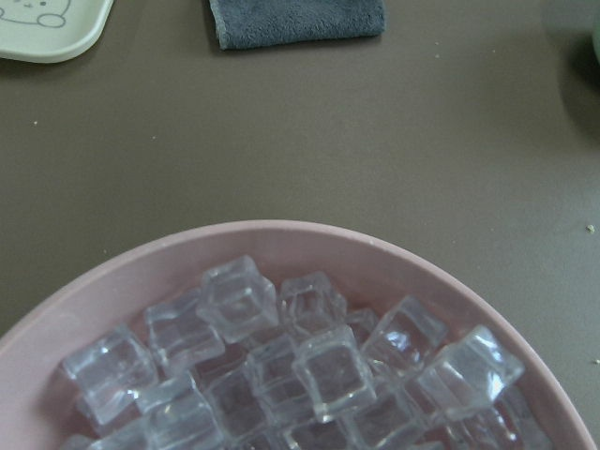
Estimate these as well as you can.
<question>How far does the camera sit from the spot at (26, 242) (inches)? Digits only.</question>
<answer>9.3</answer>
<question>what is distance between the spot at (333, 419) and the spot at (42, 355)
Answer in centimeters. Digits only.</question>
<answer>10.1</answer>
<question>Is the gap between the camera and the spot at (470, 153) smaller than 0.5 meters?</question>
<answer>Yes.</answer>
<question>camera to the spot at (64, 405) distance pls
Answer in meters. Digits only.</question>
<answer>0.156</answer>
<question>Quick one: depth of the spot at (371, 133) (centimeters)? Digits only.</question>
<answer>28.7</answer>
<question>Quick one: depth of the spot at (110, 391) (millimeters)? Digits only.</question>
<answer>154</answer>
